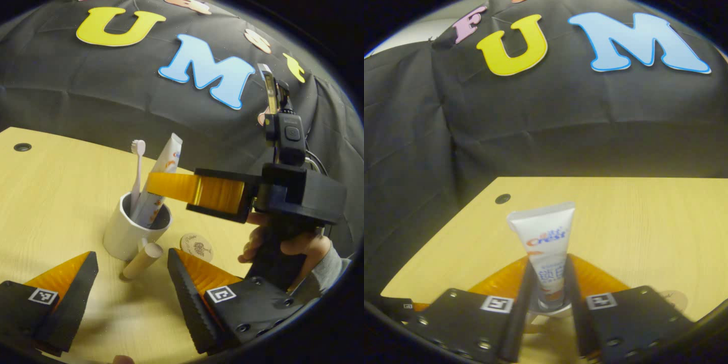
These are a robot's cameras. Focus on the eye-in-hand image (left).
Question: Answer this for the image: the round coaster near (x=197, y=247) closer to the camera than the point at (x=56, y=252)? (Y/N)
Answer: N

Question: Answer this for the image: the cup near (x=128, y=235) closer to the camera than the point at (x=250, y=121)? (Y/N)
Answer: Y

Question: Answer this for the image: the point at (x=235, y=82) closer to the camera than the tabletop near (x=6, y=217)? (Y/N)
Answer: N

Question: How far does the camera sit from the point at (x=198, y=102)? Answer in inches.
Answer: 22.4 inches

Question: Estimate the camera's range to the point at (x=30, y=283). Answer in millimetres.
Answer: 47 millimetres

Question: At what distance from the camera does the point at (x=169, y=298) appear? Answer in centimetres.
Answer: 19.0 centimetres

